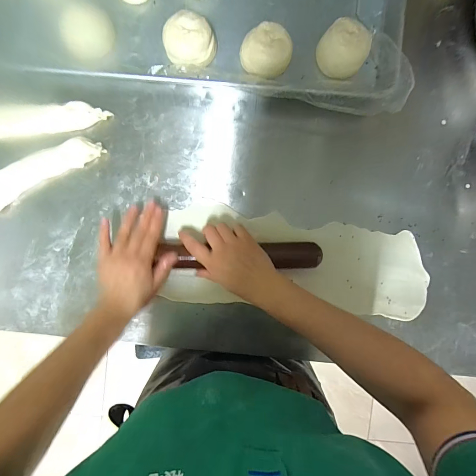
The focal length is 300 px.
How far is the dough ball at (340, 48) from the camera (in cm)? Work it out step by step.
Opposite edges: (362, 24), (323, 75)
Physical size ≈ 9.5 cm
Size in pixels = √((362 - 323)² + (75 - 24)²) = 64 px
Distance from the camera = focal length · physical size / size in pixels = 300 · 9.5 / 64 = 44.5 cm
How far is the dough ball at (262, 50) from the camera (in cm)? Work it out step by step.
Opposite edges: (266, 21), (267, 79)
Physical size ≈ 8.5 cm
Size in pixels = √((267 - 266)² + (79 - 21)²) = 58 px
Distance from the camera = focal length · physical size / size in pixels = 300 · 8.5 / 58 = 44.0 cm
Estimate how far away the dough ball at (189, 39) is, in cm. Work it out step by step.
Opposite edges: (189, 10), (189, 67)
Physical size ≈ 8.4 cm
Size in pixels = 67 - 10 = 57 px
Distance from the camera = focal length · physical size / size in pixels = 300 · 8.4 / 57 = 44.2 cm
